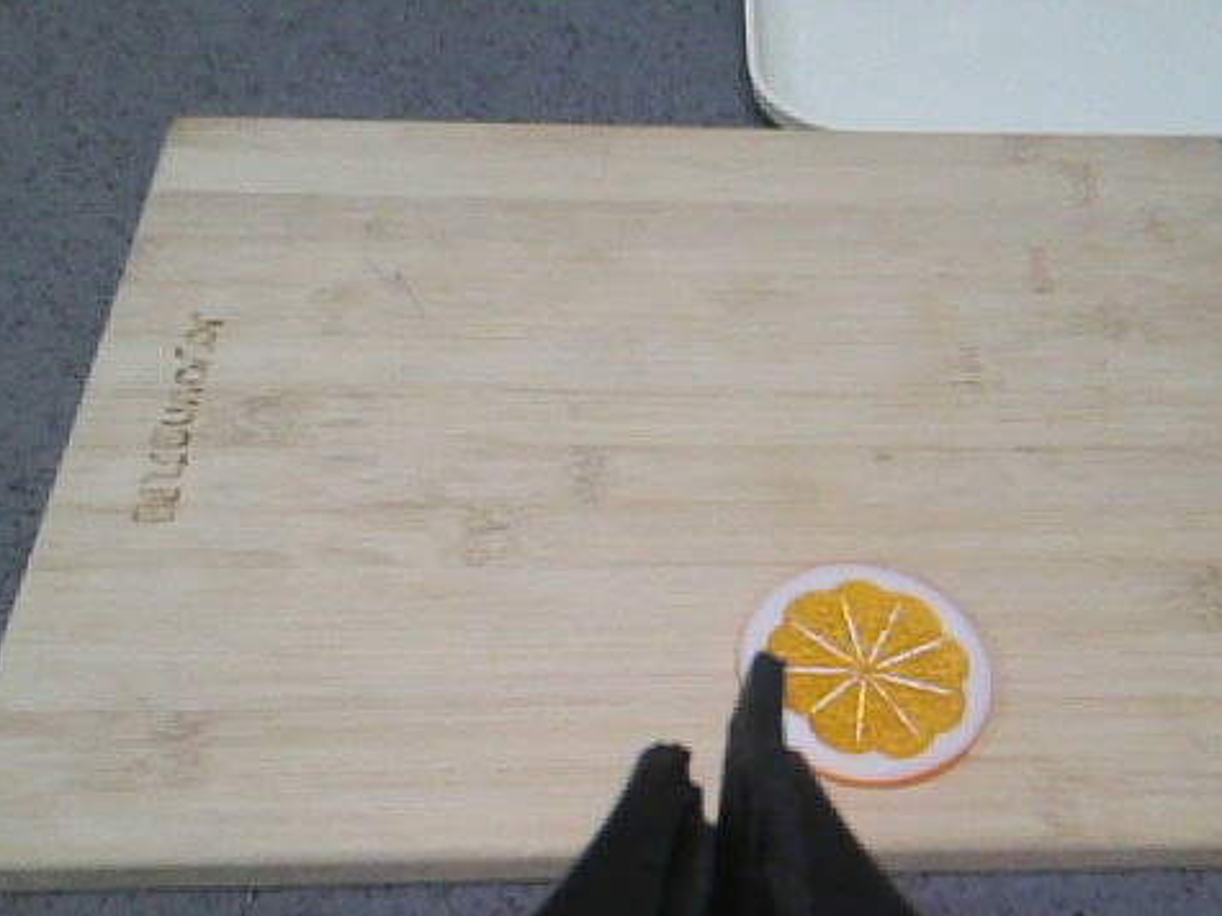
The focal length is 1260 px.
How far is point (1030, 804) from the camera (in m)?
0.274
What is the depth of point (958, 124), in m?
0.430
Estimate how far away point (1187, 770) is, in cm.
28.1
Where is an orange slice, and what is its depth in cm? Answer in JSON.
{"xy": [873, 675], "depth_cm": 28.6}
